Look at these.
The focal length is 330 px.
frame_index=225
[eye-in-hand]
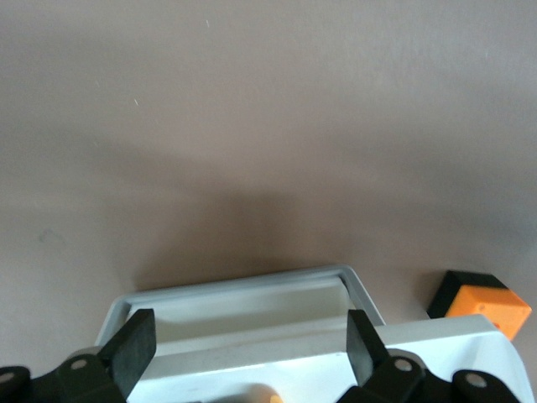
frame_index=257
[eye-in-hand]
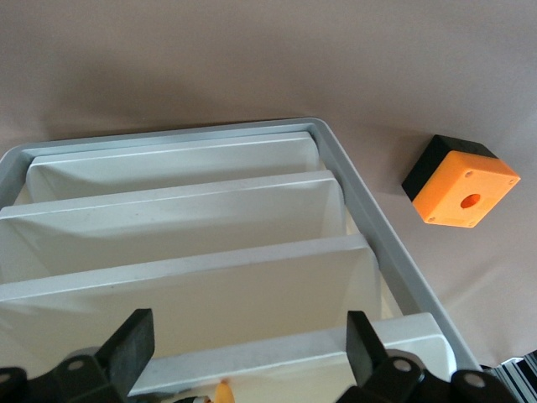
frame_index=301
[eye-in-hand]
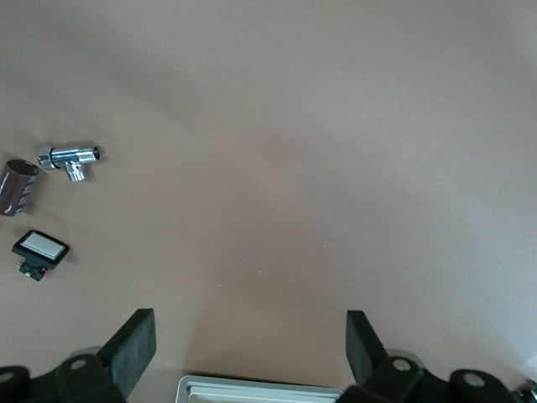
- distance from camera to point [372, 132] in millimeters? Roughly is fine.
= 381
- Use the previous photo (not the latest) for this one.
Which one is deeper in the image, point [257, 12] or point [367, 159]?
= point [367, 159]
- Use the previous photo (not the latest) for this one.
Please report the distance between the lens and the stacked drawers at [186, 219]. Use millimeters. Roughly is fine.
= 257
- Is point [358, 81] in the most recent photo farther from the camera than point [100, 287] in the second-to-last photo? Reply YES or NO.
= YES
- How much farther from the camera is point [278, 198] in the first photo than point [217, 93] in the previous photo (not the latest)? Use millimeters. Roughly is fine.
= 65
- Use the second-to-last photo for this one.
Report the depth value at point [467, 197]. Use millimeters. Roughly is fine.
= 354
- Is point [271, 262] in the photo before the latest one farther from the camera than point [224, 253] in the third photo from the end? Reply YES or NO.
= NO
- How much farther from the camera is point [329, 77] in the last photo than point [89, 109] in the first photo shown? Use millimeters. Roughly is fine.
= 53
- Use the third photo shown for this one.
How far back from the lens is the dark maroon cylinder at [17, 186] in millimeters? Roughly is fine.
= 355
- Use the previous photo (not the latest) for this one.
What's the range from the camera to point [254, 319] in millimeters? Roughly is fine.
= 227
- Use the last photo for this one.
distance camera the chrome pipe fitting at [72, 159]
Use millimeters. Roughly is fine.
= 353
